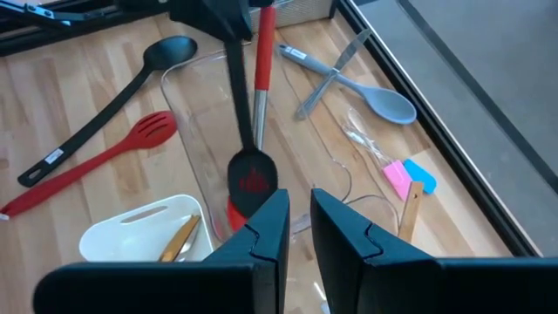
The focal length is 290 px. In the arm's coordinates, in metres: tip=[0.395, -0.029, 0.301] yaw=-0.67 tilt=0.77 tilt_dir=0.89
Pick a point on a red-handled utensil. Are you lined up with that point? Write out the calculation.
Red-handled utensil: at (262, 52)
Spot straight below the gripper: (284, 258)
Gap right in the image ≈ -0.028 m
Gap up in the image ≈ 0.228 m
Image right, in the arm's axes = (cos(yaw), sin(yaw)) = (cos(-0.67), sin(-0.67)) = (0.784, -0.621)
Image up, in the arm's axes = (-sin(yaw), cos(yaw)) = (0.621, 0.784)
Move = gap right × image right + gap up × image up = -0.028 × (0.784, -0.621) + 0.228 × (0.621, 0.784) = (0.120, 0.196) m
Target = tip + move = (0.395, -0.029) + (0.120, 0.196) = (0.515, 0.167) m
Length of the move = √(0.120² + 0.196²) = 0.230 m
Lined up (within 0.02 m)? 0.230 ≥ 0.02, so no
